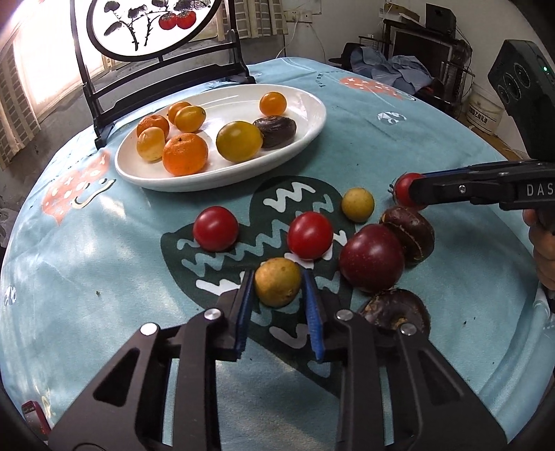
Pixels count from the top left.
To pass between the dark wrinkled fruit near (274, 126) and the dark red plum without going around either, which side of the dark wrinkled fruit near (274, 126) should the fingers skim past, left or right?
Right.
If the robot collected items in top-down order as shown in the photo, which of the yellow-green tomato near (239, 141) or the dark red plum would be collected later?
The dark red plum.
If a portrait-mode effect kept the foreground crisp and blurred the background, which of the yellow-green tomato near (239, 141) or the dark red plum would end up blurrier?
The yellow-green tomato.
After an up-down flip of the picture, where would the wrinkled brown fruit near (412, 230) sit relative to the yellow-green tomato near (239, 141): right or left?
Right.
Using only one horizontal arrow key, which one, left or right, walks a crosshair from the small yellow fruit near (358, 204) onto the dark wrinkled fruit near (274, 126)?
Left.
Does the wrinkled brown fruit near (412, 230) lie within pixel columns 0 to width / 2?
No.
